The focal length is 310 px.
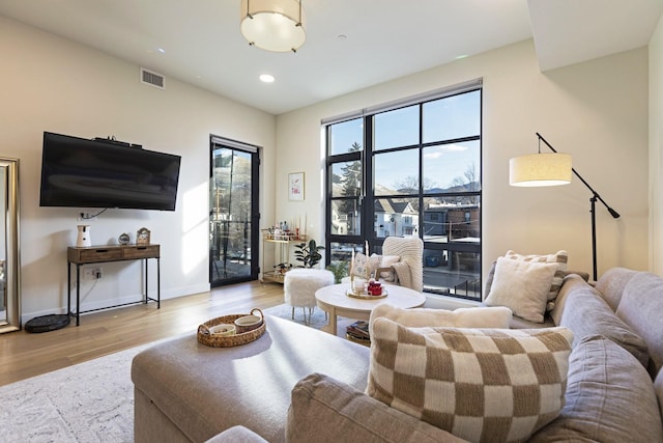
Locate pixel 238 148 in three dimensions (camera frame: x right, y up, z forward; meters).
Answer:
(-1.55, 1.21, 5.25)

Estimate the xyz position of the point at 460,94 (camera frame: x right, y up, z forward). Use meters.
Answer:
(1.57, 1.53, 3.81)

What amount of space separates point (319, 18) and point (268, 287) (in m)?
3.70

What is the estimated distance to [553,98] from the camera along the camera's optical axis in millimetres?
3100

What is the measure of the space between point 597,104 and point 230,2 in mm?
3432

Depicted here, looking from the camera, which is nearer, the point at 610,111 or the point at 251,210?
the point at 610,111

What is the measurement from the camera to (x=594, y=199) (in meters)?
2.68

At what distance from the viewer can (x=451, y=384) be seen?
62cm

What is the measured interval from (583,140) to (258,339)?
11.0ft

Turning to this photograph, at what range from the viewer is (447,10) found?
2.82 m

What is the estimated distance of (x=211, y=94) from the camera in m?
4.71

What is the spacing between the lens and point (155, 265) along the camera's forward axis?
410cm

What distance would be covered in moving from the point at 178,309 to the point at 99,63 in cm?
298

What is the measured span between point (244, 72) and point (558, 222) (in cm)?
397

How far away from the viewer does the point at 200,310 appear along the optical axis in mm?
3754

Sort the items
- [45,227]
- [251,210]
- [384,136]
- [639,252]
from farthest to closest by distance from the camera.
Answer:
1. [251,210]
2. [384,136]
3. [45,227]
4. [639,252]

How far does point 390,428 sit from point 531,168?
2.29m

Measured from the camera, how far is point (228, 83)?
4.38 metres

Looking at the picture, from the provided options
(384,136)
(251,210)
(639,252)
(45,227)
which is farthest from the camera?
(251,210)

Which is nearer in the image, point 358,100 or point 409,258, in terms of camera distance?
point 409,258

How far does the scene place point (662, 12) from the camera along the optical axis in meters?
2.22

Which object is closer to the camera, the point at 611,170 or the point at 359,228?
the point at 611,170

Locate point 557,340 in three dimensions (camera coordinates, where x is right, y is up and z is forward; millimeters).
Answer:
(496, -261, 688)
